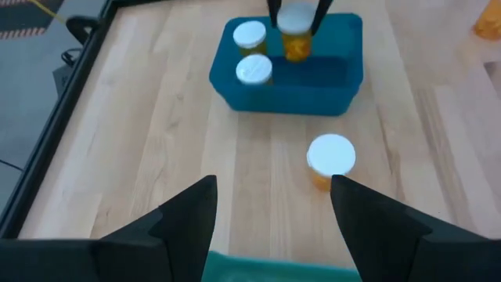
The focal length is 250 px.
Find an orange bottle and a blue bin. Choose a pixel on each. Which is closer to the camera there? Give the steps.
Orange bottle: at (488, 26), depth ≈ 33.9 cm
Blue bin: at (314, 88), depth ≈ 28.4 cm
Compare the depths: 28.4 < 33.9
Answer: blue bin
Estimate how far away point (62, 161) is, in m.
0.388
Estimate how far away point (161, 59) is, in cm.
45.3
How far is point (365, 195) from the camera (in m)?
0.083
